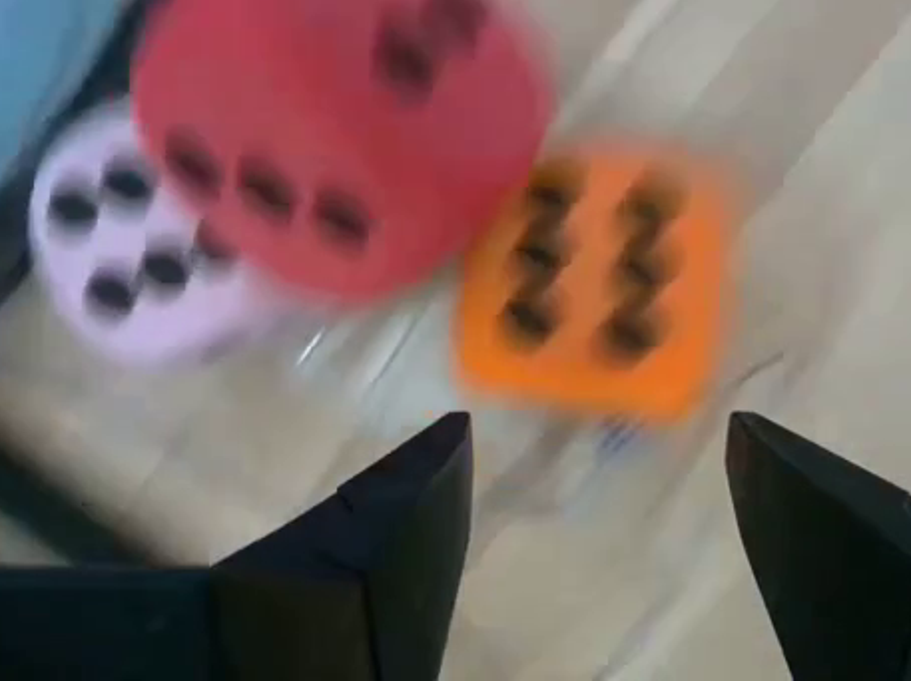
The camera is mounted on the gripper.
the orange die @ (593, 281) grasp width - 7.9 cm
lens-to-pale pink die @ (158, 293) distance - 21.4 cm
